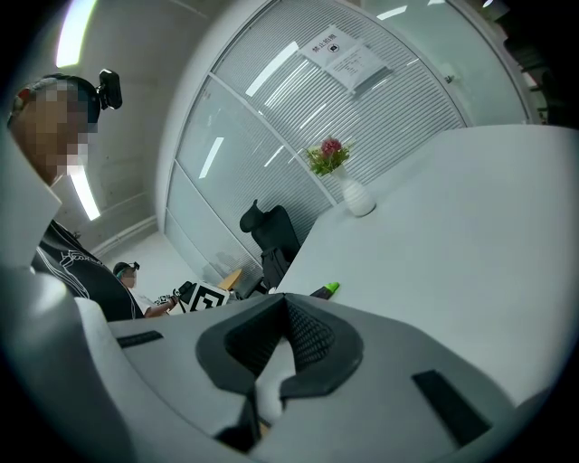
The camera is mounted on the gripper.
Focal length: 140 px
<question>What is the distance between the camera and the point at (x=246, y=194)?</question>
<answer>~1232 mm.</answer>
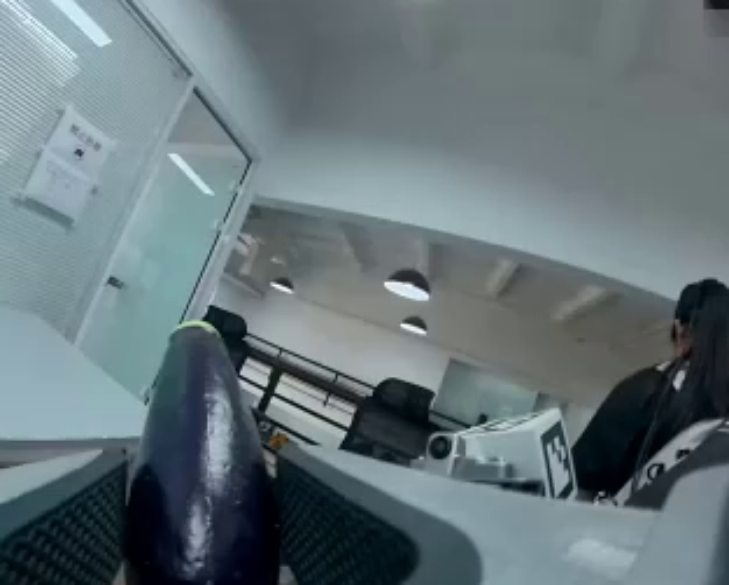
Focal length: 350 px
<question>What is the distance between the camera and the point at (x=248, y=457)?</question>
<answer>~99 mm.</answer>
